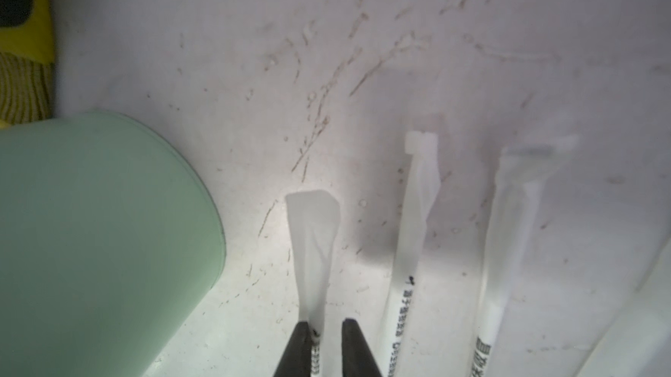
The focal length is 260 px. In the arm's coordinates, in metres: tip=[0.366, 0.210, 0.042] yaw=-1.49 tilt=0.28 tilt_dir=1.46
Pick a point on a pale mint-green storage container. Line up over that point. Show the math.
Pale mint-green storage container: at (93, 237)
Going straight down, the gripper lands at: (341, 283)
Offset right in the image ≈ -0.069 m
Offset up in the image ≈ 0.040 m
Image right, in the arm's axes = (cos(yaw), sin(yaw)) = (cos(-1.49), sin(-1.49)) = (0.081, -0.997)
Image up, in the arm's axes = (-sin(yaw), cos(yaw)) = (0.997, 0.081)
Move = offset right · image right + offset up · image up = -0.069 · (0.081, -0.997) + 0.040 · (0.997, 0.081) = (0.034, 0.072) m
Goal = tip + move = (0.366, 0.210) + (0.034, 0.072) = (0.400, 0.282) m
Length of the move = √(0.034² + 0.072²) = 0.080 m
Lined up before the move (within 0.02 m)? 0.080 ≥ 0.02, so no
